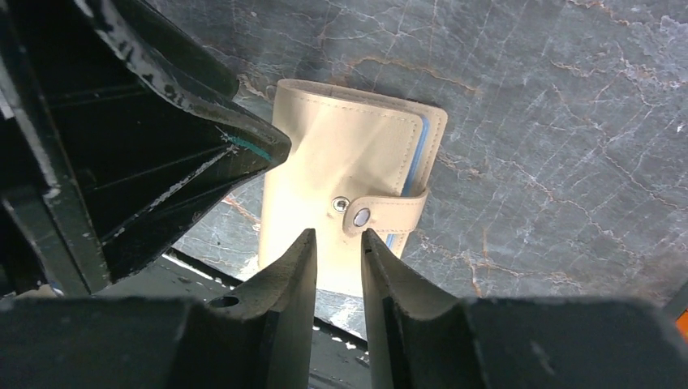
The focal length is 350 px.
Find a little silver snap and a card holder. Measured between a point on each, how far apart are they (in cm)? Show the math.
Little silver snap: at (362, 218), depth ~ 16.3 cm
Card holder: at (345, 188), depth ~ 16.8 cm
Gap across the image ~ 1.6 cm
Depth gap = 16.8 - 16.3 = 0.5 cm
Total distance = sqrt(gap across the image**2 + depth gap**2) = sqrt(1.6**2 + 0.5**2) = 1.7 cm
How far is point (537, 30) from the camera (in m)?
0.160
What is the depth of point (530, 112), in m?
0.178
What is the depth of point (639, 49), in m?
0.165
